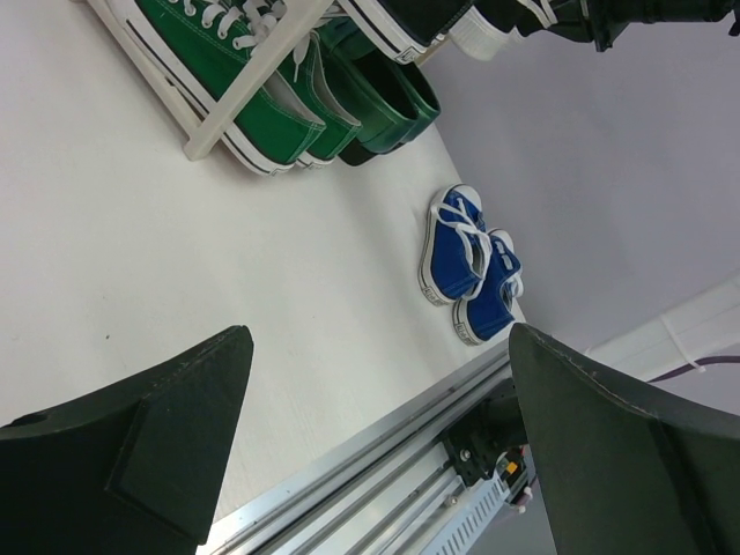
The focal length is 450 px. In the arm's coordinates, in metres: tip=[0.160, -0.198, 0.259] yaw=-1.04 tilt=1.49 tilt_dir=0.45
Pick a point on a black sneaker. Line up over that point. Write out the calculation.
Black sneaker: pixel (401, 28)
Spot straight below the gripper: (130, 455)
Error right in the picture: about 0.042 m
Error up in the picture: about 0.279 m
Picture right, in the arm's axes = (cos(yaw), sin(yaw)) = (cos(-1.04), sin(-1.04)) = (0.506, -0.862)
Picture up, in the arm's axes = (-sin(yaw), cos(yaw)) = (0.862, 0.506)
Move = error right * picture right + error up * picture up = 0.042 * (0.506, -0.862) + 0.279 * (0.862, 0.506) = (0.262, 0.105) m
New position = tip + move = (0.160, -0.198) + (0.262, 0.105) = (0.422, -0.093) m
Distance to move = sqrt(0.262^2 + 0.105^2) = 0.282 m
Already lined up (within 0.02 m)? 0.282 >= 0.02, so no
